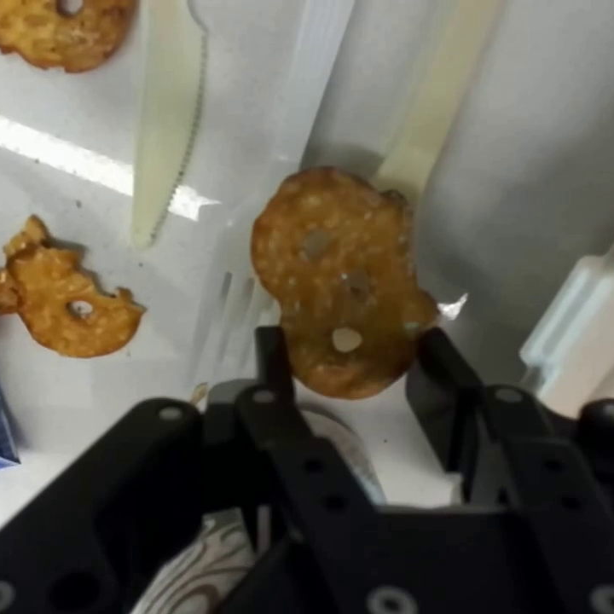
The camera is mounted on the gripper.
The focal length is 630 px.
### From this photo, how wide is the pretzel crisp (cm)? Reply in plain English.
A gripper closing on the pretzel crisp needs an opening of about 3.6 centimetres.

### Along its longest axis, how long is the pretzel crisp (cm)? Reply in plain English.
The longest side of the pretzel crisp is approximately 6.1 centimetres.

